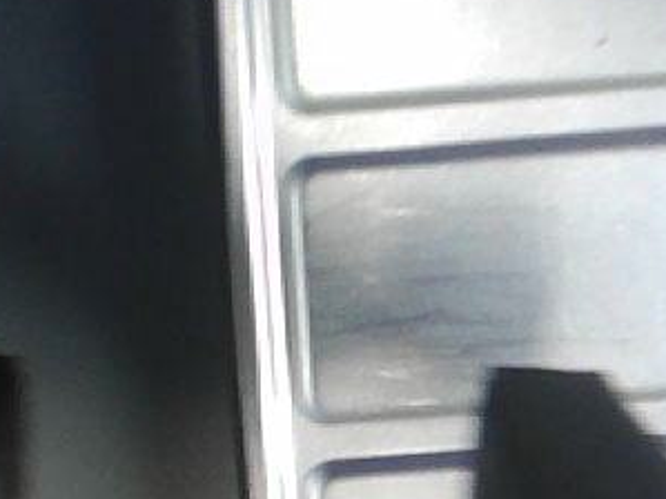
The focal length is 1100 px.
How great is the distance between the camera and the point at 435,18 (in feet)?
0.453

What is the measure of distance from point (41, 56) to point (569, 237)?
0.237 feet

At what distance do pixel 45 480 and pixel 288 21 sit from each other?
0.243 ft

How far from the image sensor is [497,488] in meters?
0.109

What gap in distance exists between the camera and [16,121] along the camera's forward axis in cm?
14.1

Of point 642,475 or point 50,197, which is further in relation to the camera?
point 50,197

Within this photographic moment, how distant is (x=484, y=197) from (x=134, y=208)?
0.046m

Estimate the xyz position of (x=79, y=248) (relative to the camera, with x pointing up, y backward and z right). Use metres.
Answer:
(0.000, -0.147, -0.034)

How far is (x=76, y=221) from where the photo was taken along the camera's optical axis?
5.73 inches

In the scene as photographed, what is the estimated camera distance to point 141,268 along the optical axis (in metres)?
0.149

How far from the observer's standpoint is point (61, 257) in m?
0.147

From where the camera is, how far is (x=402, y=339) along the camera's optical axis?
5.92 inches

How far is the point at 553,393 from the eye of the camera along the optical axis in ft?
0.355

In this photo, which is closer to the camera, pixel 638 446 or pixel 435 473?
pixel 638 446

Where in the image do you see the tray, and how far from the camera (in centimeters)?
[613,10], 14.0 centimeters

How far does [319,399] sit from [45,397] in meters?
0.038

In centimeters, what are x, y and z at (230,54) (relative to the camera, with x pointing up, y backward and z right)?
(2.3, -13.2, -1.2)
